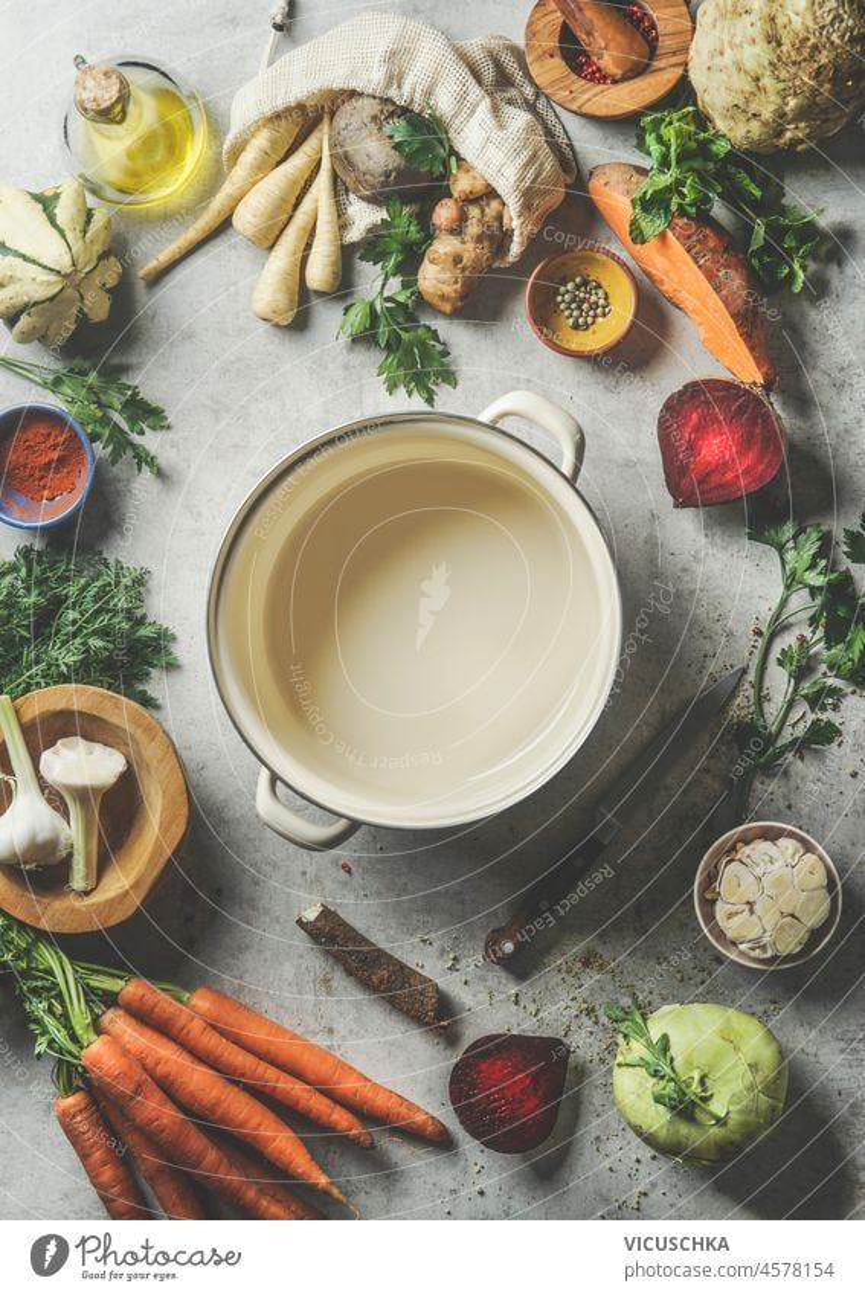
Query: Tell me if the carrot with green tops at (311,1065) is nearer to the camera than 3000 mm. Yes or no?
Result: yes
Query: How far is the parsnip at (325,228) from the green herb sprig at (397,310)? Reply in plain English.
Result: Straight line: 68 mm.
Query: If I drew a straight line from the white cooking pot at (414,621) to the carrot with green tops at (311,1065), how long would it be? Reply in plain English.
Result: 284 mm or so.
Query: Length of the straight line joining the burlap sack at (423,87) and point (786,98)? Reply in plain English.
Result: I get 215 mm.
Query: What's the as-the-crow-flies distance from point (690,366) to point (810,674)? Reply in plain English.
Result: 205 mm or so.
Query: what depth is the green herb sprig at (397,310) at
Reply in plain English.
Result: That's 1054 mm.
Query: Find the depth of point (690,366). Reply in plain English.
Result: That's 1062 mm.
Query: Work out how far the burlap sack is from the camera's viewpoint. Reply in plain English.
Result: About 1029 mm from the camera.
